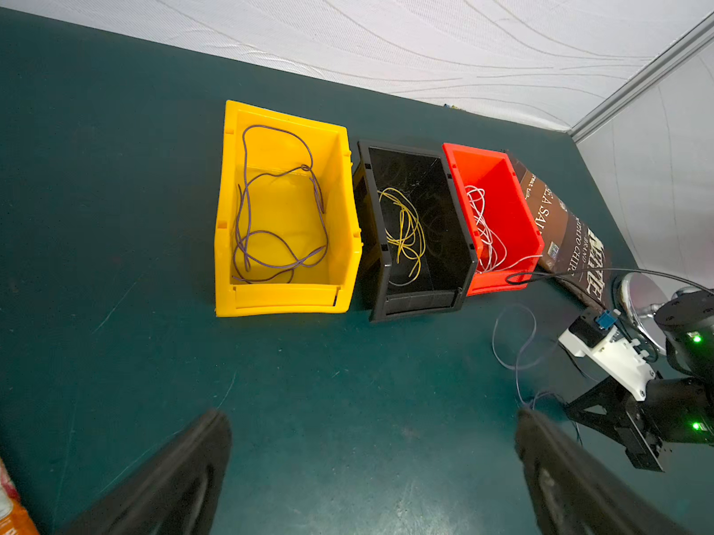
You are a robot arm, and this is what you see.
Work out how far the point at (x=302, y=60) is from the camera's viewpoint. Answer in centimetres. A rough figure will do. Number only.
44

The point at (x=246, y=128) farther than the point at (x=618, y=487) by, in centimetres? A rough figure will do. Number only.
22

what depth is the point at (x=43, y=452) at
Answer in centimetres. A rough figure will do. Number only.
22

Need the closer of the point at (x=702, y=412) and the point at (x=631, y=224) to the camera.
point at (x=702, y=412)

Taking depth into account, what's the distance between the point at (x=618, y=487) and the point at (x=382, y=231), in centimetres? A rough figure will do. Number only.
24

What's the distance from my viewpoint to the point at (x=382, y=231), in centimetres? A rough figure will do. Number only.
29

